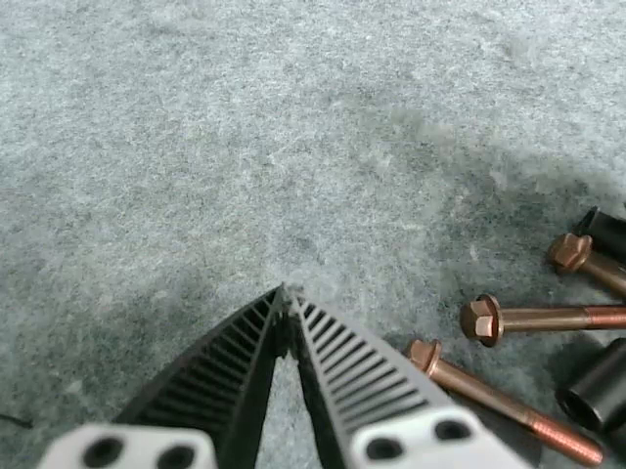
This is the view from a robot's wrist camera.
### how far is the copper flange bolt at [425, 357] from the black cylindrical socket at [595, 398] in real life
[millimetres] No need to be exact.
~57 millimetres

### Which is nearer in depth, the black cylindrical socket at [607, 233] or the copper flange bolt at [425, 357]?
The copper flange bolt

